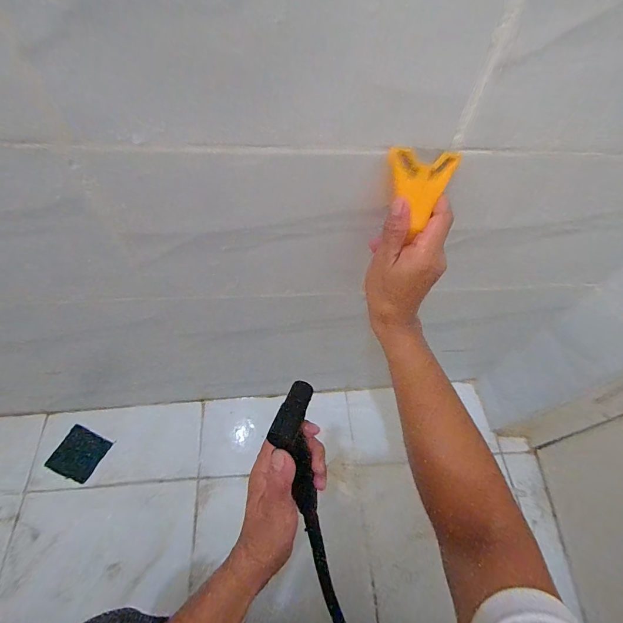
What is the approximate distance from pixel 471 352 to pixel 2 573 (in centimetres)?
86.8

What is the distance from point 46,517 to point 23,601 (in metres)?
0.115

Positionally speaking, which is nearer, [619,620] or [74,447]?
[619,620]

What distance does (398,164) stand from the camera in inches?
11.27

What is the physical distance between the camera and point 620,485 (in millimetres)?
528

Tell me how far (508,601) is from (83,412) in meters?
0.744

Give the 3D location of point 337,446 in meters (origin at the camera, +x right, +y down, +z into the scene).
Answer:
(0.051, 0.273, 0.724)

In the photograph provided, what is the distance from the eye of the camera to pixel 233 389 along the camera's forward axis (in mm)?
739

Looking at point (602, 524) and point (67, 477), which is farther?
point (67, 477)

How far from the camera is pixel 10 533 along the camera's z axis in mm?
607

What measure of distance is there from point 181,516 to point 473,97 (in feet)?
2.399

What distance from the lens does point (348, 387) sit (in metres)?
0.749

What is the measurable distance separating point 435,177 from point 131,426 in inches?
27.33

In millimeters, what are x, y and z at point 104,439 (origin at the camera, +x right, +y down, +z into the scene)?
(-396, 246, 690)

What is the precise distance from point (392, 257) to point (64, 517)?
0.726 metres

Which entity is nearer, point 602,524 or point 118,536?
point 602,524

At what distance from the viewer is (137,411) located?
0.710 m

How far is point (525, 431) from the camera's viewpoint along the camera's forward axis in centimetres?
69.9

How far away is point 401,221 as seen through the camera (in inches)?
11.61

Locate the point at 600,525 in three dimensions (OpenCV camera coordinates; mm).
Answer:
(449, 333, 560)

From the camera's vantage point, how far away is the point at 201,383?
727 mm
